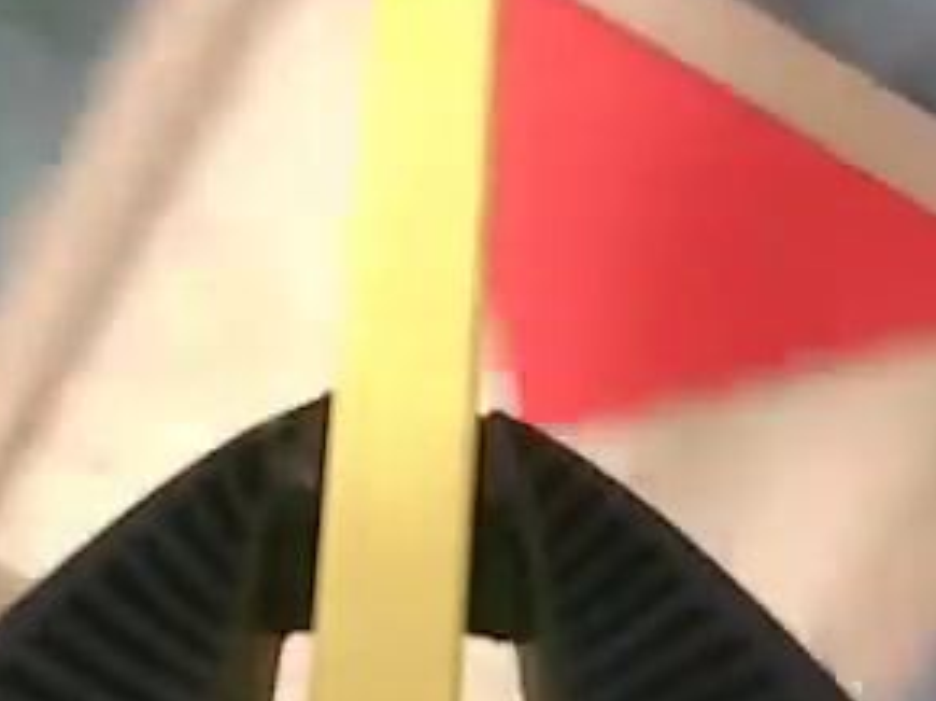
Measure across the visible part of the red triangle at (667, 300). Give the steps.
True size ≈ 4.2 cm
Endpoints: (597, 418), (777, 119)
Size in the image = √((777 - 597)² + (418 - 119)²) = 349 px
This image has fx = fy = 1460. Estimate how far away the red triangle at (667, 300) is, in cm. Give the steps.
Depth = focal length × true size / size in the image = 1460 × 4.2 / 349 = 17.6 cm
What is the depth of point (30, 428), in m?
0.186
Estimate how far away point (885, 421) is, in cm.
18.7
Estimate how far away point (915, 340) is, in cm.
17.6
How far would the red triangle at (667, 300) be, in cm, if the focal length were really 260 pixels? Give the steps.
Depth = focal length × true size / size in the image = 260 × 4.2 / 349 = 3.1 cm
